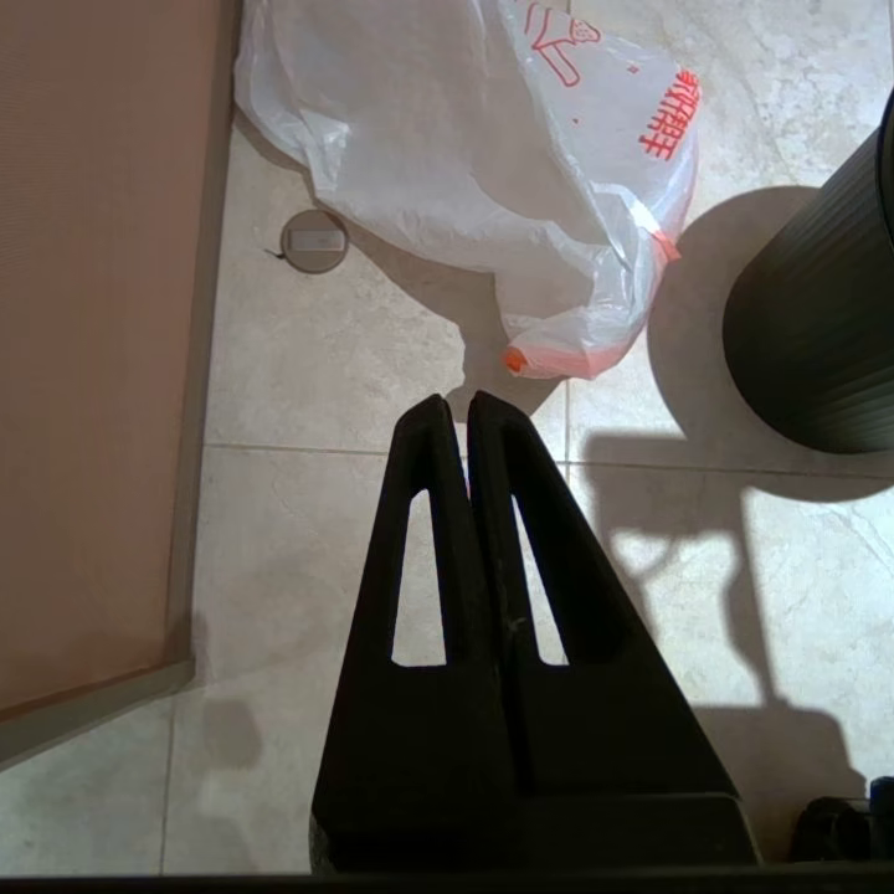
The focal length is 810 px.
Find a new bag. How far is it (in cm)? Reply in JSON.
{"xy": [462, 138], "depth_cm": 58.3}
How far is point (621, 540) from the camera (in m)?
0.650
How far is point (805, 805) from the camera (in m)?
0.615
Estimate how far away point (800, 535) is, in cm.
65.1
